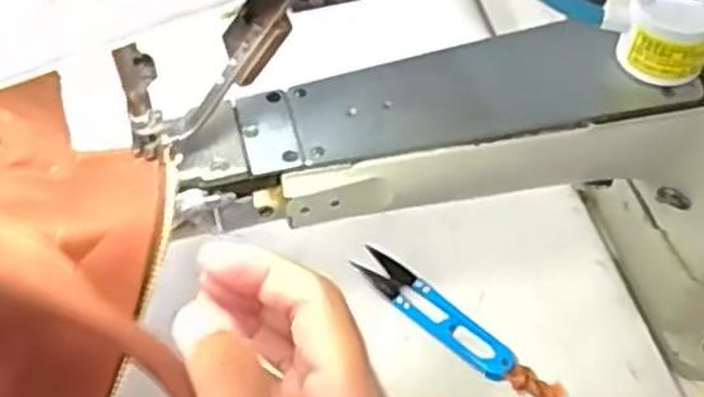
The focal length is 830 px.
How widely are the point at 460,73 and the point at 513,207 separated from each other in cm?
14.0

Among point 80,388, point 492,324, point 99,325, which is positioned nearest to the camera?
point 99,325

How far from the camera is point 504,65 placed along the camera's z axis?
36.5cm

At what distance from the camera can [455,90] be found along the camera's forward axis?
1.163 feet

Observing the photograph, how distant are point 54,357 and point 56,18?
0.13 m

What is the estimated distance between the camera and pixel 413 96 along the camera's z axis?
34.7 cm

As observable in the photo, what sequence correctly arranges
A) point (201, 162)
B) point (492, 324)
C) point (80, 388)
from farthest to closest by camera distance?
point (492, 324) > point (201, 162) > point (80, 388)

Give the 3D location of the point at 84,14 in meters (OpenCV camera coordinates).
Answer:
(-0.068, -0.046, 0.209)

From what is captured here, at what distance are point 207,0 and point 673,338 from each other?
0.32 m

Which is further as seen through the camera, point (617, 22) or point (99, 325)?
point (617, 22)

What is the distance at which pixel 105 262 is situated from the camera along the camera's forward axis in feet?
0.96

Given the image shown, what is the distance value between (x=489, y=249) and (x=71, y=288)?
0.841 ft

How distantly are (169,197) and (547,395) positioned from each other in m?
0.21

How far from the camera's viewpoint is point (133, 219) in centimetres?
30.3

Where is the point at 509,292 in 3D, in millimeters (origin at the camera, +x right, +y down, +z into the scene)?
(84, 50, 445)

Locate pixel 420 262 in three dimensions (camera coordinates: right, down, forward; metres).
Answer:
(0.037, 0.035, 0.458)

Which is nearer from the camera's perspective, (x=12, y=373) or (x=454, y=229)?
(x=12, y=373)

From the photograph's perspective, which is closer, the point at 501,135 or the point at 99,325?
the point at 99,325

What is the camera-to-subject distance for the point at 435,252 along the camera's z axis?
1.513ft

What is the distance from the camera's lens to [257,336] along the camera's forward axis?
327 millimetres

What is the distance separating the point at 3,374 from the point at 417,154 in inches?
6.82

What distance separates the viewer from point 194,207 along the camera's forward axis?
330 millimetres

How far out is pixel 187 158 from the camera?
328mm
